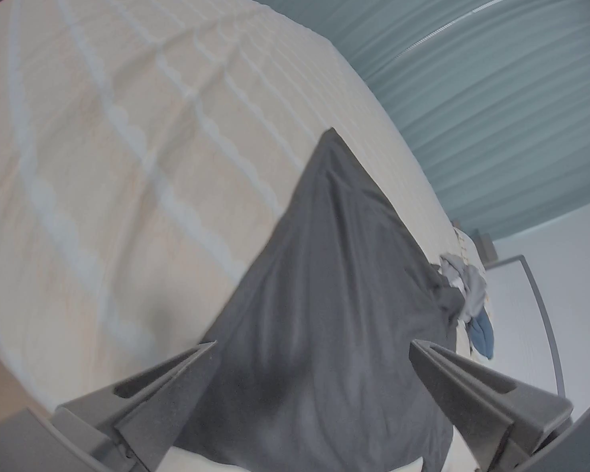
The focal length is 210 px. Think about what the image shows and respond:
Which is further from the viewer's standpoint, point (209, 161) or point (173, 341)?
point (209, 161)

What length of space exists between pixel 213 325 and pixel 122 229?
0.266ft

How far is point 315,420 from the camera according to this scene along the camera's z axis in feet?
0.430

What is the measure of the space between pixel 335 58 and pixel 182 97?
89.6 centimetres

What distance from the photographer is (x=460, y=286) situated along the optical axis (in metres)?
0.512

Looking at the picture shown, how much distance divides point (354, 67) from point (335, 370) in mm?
1675

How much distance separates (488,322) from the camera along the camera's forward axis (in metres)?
0.573

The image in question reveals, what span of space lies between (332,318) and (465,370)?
0.463 ft

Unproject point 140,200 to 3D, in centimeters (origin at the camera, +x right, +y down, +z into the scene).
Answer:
(-10.1, -2.4, 11.8)

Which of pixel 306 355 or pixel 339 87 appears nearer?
pixel 306 355

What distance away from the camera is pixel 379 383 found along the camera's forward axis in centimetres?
19.4

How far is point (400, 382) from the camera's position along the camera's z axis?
0.729ft

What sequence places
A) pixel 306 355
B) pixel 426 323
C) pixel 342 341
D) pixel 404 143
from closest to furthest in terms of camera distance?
pixel 306 355 < pixel 342 341 < pixel 426 323 < pixel 404 143

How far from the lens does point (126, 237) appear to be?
106 millimetres

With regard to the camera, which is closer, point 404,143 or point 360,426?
point 360,426

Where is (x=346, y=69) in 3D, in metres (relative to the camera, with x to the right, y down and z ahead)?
(0.215, -0.746, 0.763)

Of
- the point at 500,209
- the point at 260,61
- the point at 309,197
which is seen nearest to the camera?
the point at 309,197

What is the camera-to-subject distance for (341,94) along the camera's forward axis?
0.513m

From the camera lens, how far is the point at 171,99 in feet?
0.509

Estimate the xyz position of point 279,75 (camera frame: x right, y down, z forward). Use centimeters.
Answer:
(-3.1, -27.3, 30.4)

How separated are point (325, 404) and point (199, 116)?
0.917 feet

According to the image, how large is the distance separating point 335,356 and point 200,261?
0.141m

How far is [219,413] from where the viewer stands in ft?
0.315
